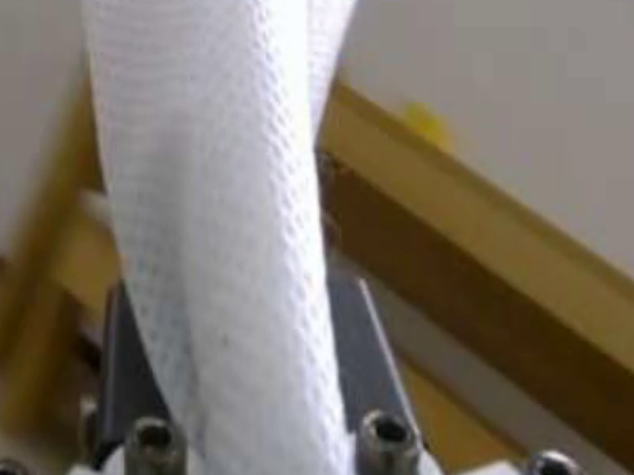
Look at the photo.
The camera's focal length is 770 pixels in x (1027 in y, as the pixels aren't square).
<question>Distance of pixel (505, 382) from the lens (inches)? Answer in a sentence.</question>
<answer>From the viewpoint of this photo, pixel (505, 382) is 76.4 inches away.</answer>
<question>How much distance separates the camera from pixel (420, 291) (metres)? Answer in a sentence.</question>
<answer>The estimated depth of pixel (420, 291) from the camera is 1.893 metres.</answer>
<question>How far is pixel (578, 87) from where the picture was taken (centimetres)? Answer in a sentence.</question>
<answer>The camera is separated from pixel (578, 87) by 190.3 centimetres.</answer>
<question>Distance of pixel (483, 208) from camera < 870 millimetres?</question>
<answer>no</answer>
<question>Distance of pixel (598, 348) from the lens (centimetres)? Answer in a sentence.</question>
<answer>The z-distance from the camera to pixel (598, 348) is 159.2 centimetres.</answer>
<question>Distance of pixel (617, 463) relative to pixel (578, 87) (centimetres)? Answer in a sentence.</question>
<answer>Going straight from pixel (578, 87) to pixel (617, 463) covers 63.5 centimetres.</answer>
